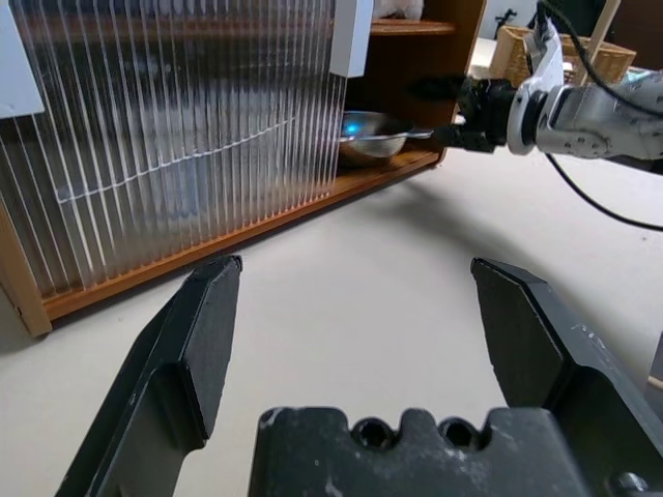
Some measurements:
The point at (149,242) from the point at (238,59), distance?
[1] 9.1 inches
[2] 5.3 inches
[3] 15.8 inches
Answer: 2
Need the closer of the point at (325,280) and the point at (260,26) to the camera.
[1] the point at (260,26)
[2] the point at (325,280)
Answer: 1
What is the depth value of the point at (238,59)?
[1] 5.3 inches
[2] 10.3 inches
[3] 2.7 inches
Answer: 2
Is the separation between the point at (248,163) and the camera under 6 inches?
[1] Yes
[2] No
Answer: 2
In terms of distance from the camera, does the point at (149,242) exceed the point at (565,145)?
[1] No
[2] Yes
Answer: 1
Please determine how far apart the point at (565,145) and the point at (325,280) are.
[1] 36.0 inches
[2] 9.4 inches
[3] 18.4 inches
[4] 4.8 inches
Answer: 2
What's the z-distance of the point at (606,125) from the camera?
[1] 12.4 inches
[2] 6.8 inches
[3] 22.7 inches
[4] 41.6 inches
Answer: 1
